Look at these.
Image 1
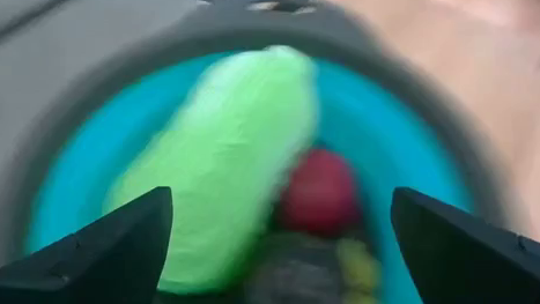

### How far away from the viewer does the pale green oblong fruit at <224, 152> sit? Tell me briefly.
148 millimeters.

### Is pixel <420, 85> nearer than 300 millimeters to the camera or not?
yes

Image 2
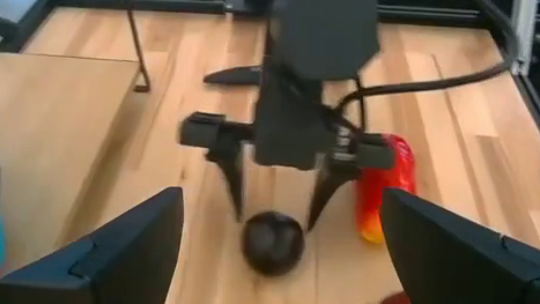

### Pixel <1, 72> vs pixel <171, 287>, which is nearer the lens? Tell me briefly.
Pixel <171, 287> is nearer the lens.

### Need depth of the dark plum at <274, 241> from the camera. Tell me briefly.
Maybe 324 millimeters.

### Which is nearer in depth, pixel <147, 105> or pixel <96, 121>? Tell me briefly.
That's pixel <96, 121>.

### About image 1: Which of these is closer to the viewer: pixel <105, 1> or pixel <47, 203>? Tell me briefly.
Going with pixel <47, 203>.

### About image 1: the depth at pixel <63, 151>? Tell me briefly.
160 millimeters, roughly.

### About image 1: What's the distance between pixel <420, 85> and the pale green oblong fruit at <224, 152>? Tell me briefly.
It's about 102 millimeters.

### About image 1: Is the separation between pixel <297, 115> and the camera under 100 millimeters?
no

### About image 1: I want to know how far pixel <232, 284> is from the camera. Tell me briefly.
About 148 millimeters.

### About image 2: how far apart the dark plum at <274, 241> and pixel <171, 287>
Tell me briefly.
Roughly 105 millimeters.

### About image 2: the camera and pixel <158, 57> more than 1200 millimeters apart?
no

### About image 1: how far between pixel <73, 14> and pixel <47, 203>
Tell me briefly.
Around 1710 millimeters.

